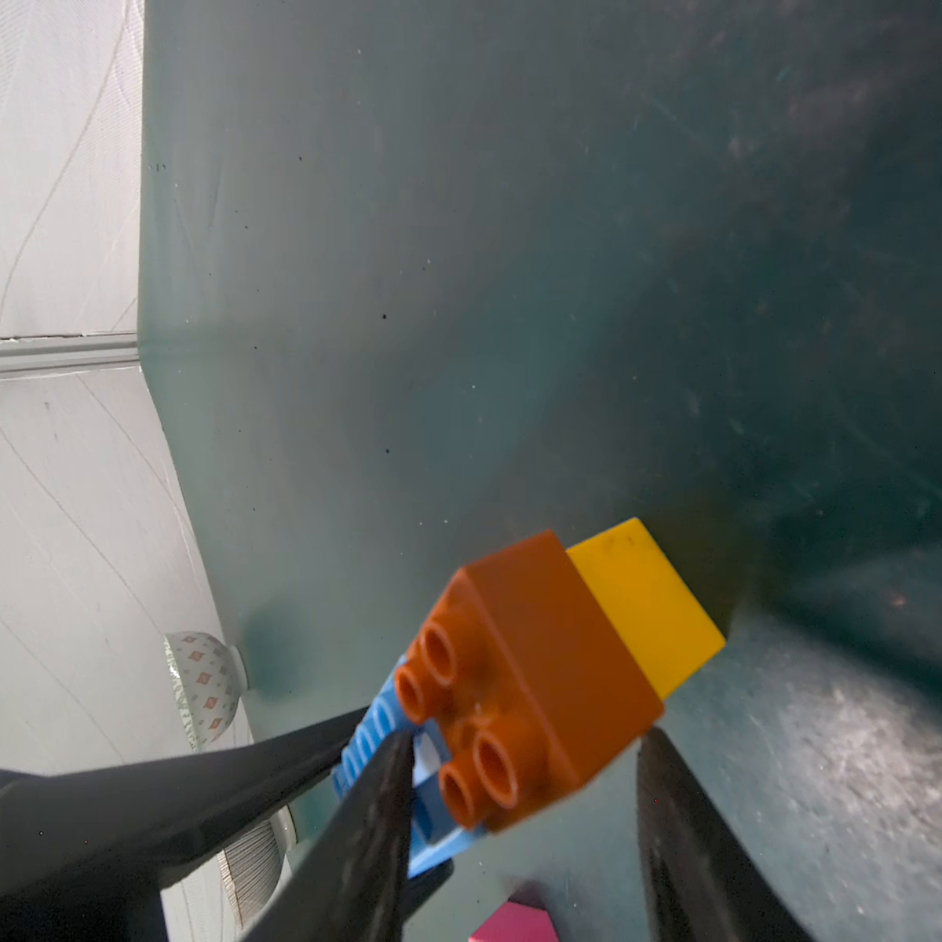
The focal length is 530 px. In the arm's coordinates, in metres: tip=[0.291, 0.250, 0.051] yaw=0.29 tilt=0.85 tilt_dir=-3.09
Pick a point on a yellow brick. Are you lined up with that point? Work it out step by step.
Yellow brick: at (659, 619)
Going straight down, the gripper lands at: (511, 765)
Gap right in the image ≈ 0.009 m
Gap up in the image ≈ 0.018 m
Image right, in the arm's axes = (cos(yaw), sin(yaw)) = (cos(0.29), sin(0.29)) = (0.958, 0.286)
Image up, in the arm's axes = (-sin(yaw), cos(yaw)) = (-0.286, 0.958)
Move = gap right · image right + gap up · image up = 0.009 · (0.958, 0.286) + 0.018 · (-0.286, 0.958) = (0.003, 0.020) m
Target = tip + move = (0.291, 0.250) + (0.003, 0.020) = (0.294, 0.270) m
Length of the move = √(0.003² + 0.020²) = 0.02022 m
Lined up (within 0.02 m)? 0.02022 ≥ 0.02, so no
